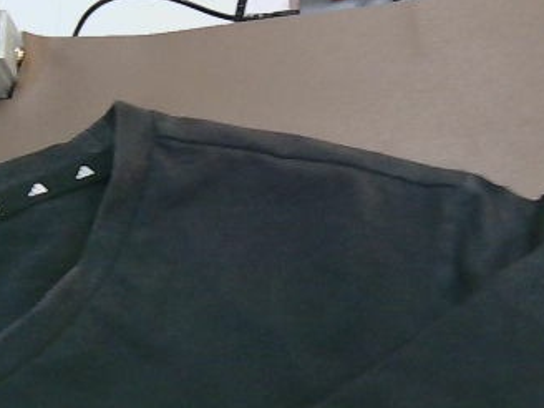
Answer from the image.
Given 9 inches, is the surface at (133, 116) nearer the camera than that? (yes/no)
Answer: No.
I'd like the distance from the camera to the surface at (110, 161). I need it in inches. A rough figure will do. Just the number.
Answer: 12
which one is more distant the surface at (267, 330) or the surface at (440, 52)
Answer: surface at (440, 52)
